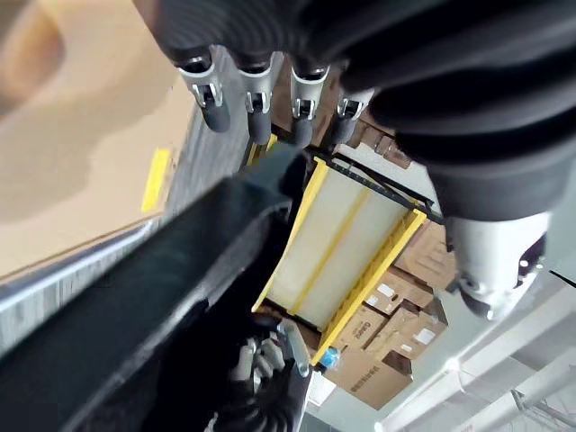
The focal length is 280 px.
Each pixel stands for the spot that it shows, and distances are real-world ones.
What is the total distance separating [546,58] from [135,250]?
0.169m

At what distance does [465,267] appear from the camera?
4.81 inches

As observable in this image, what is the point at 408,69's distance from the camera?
0.188ft

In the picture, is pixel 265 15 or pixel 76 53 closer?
pixel 265 15

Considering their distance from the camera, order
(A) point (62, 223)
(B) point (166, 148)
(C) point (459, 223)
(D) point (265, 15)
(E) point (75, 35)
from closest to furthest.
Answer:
1. (D) point (265, 15)
2. (C) point (459, 223)
3. (E) point (75, 35)
4. (A) point (62, 223)
5. (B) point (166, 148)

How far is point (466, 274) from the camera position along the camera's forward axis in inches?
4.92

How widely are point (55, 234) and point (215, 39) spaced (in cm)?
38.1

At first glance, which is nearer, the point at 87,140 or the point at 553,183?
the point at 553,183

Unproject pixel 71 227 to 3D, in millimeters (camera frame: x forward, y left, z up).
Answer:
(355, 280, 5)

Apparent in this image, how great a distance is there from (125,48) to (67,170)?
14.9cm

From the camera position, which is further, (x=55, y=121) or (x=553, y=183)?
(x=55, y=121)

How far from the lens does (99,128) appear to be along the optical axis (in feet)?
1.070

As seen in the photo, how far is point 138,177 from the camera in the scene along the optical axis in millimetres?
427

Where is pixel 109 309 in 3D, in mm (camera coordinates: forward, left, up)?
(129, 84, -36)

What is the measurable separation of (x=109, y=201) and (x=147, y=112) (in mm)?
133

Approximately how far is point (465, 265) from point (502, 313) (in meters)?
0.045

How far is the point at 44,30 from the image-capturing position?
23.2 centimetres

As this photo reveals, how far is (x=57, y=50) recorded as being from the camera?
9.77 inches

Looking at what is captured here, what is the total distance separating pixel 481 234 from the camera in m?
0.100

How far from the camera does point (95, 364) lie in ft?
0.380

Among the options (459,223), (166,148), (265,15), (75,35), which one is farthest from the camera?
(166,148)

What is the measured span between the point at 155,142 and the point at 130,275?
0.348 m

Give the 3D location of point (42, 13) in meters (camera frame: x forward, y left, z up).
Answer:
(0.225, 0.205, 0.178)
